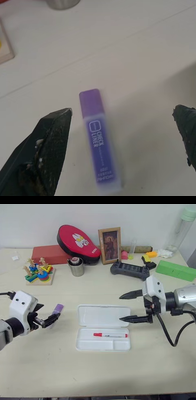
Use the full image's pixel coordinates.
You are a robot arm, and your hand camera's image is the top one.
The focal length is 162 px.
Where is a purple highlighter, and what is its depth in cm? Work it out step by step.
Position in the image: (99, 142)
Endpoints: (89, 144), (109, 139)
Apparent size = sqrt((109 - 89)^2 + (144 - 139)^2) = 21 px
True size: about 2.2 cm
Distance from the camera = focal length * true size / apparent size = 162 * 2.2 / 21 = 17.0 cm
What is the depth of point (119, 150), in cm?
17.6
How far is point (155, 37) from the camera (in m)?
0.256
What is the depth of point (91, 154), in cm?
16.9
